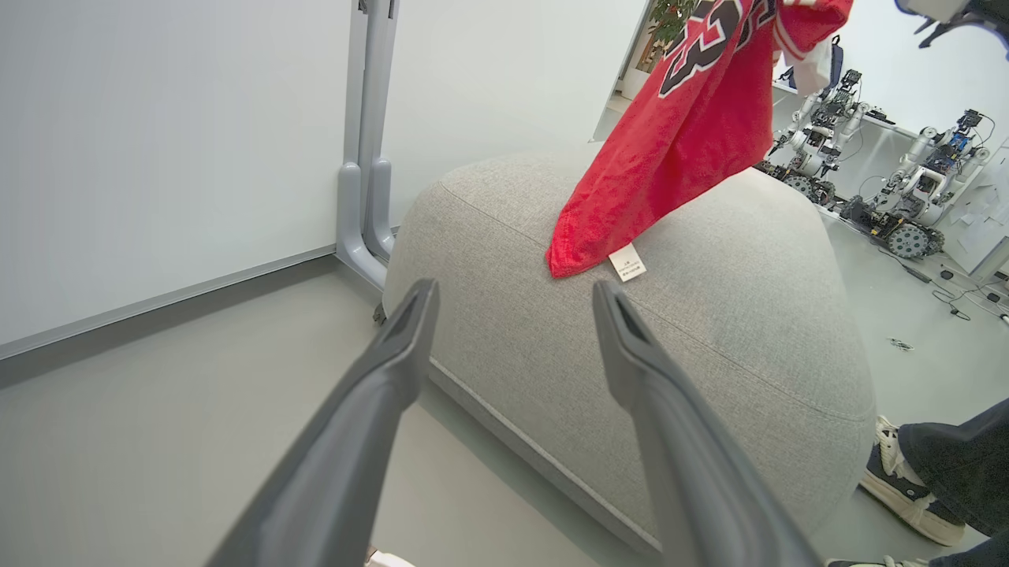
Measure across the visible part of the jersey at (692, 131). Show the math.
Real size ≈ 11.8 cm
Edges: (637, 94), (747, 168)
Size in pixels = √((747 - 637)² + (168 - 94)²) = 133 px
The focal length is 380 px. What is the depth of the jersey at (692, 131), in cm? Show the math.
Depth = focal length · real size / size in pixels = 380 · 11.8 / 133 = 33.7 cm
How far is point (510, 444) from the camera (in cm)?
51.0
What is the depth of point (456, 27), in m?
0.684
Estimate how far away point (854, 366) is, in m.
0.352
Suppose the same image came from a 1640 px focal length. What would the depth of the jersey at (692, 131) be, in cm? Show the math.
Depth = focal length · real size / size in pixels = 1640 · 11.8 / 133 = 145.5 cm
